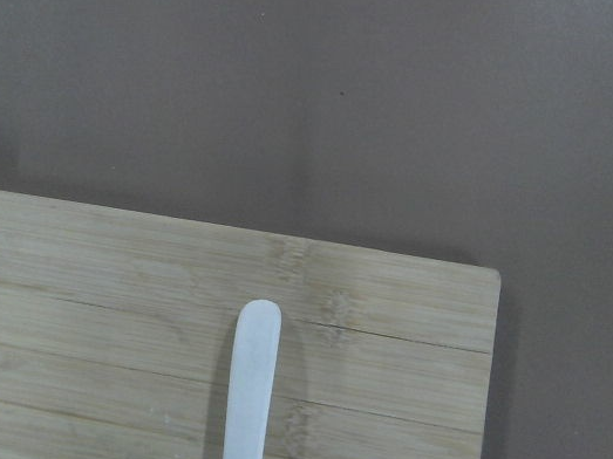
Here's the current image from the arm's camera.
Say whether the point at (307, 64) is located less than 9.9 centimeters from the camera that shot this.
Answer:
no
